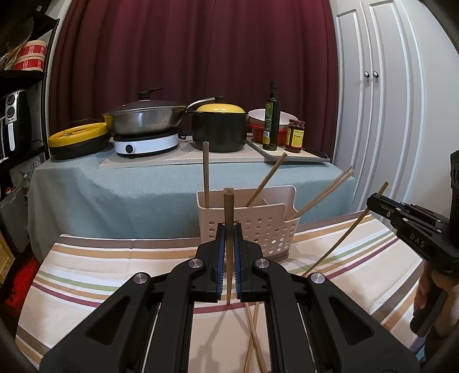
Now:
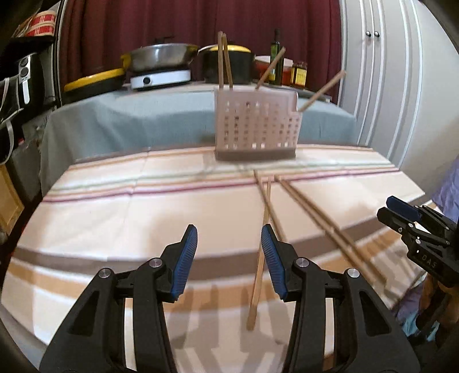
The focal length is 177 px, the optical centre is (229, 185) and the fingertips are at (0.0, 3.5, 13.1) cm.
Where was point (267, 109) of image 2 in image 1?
[258, 224]
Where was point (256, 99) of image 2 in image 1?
[246, 216]
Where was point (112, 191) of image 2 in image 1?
[99, 299]
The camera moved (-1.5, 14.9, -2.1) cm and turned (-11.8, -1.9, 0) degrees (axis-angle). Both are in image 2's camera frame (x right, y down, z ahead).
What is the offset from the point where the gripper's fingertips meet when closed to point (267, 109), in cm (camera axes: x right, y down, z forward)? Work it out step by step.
Match in image 1: (258, 224)
Lens distortion: too large to triangulate
Depth ≈ 31.1 cm
Right of the camera ≈ 7.1 cm
Down from the camera ≈ -14.5 cm
Offset = (right, down, depth) - fingertips = (7.1, -14.5, 31.1) - (0.0, 3.5, 13.1) = (7.1, -18.0, 18.0) cm
Between the fingers? no
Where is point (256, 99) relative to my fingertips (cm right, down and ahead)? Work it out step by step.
Match in image 1: (246, 216)
Lens distortion: too large to triangulate
Depth ≈ 29.6 cm
Right of the camera ≈ 5.0 cm
Down from the camera ≈ -15.8 cm
Offset = (right, down, depth) - fingertips = (5.0, -15.8, 29.6) - (0.0, 3.5, 13.1) = (5.0, -19.3, 16.5) cm
Between the fingers? no
